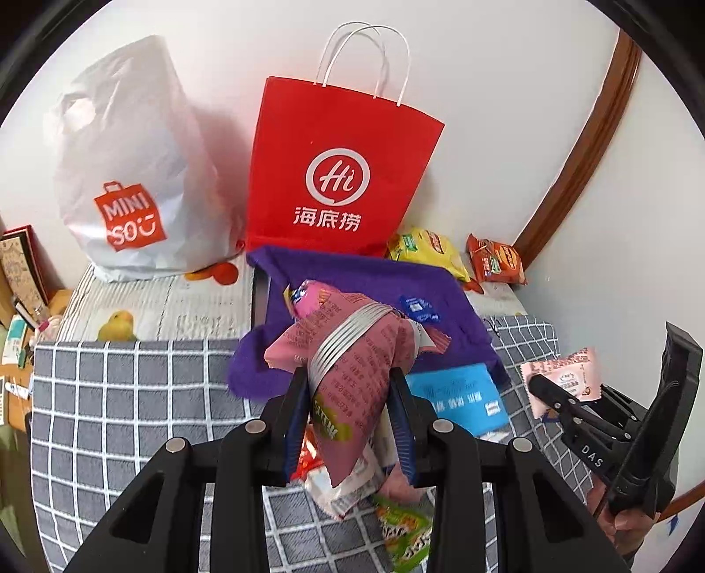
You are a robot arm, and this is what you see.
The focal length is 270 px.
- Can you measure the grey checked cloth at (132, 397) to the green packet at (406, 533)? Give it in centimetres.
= 31.3
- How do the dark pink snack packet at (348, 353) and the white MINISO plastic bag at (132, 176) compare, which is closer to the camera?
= dark pink snack packet
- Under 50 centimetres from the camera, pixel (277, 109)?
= Yes
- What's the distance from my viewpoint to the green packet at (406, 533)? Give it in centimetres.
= 19.4
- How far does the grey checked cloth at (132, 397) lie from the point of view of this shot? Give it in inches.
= 8.2
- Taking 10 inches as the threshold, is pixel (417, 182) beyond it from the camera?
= Yes
